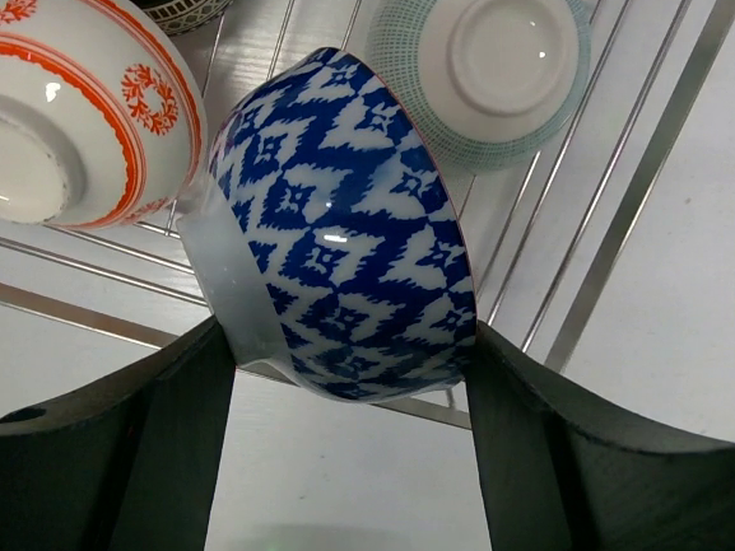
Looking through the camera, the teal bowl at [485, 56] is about 20 cm away.
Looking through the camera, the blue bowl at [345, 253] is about 11 cm away.
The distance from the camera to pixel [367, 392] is 14 cm.
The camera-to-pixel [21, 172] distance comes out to 18 cm.
